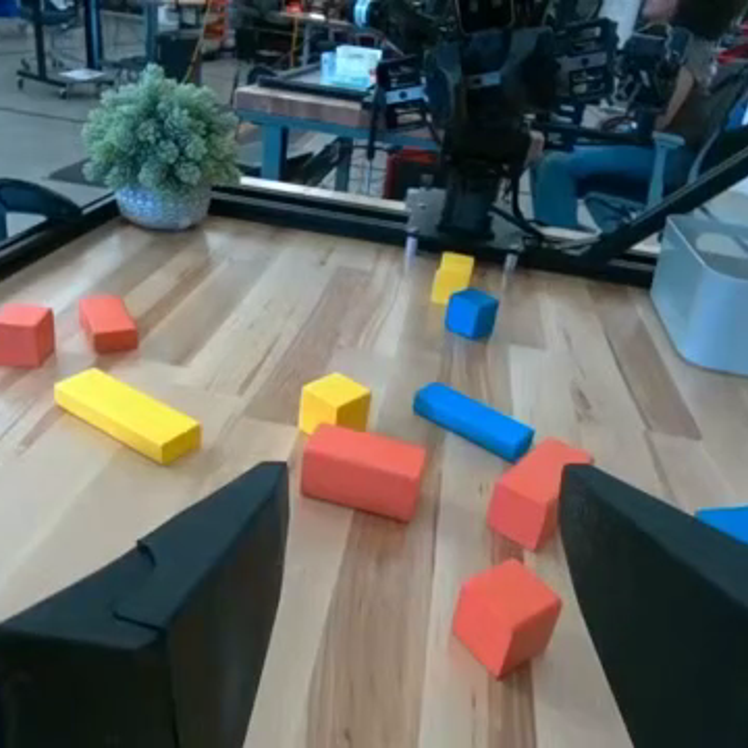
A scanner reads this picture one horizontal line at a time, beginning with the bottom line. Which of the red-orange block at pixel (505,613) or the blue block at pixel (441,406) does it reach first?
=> the red-orange block
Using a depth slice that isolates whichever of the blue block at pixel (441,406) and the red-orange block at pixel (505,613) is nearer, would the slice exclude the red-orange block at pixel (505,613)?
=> no
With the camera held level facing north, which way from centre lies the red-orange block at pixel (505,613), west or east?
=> east
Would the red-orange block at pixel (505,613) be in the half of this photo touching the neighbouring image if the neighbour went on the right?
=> yes
